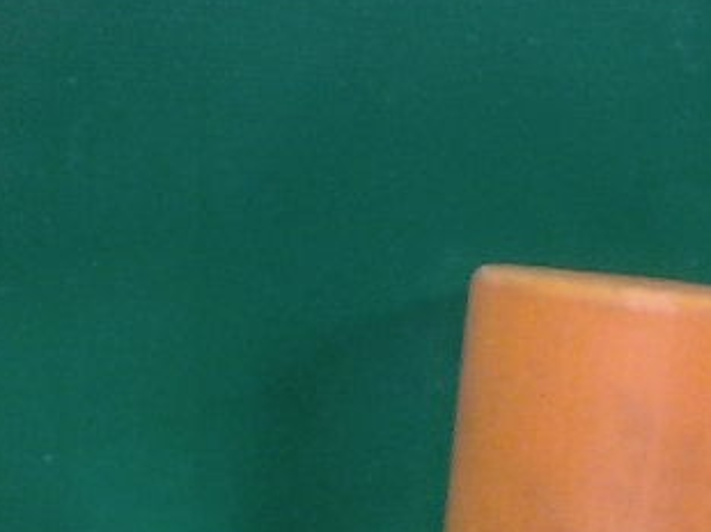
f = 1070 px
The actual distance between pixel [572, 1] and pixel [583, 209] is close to 1.1 inches.
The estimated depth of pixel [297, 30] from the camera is 5.8 inches.
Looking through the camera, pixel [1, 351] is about 5.9 inches away.
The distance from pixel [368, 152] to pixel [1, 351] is 2.2 inches.
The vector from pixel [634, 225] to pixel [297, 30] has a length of 2.1 inches.
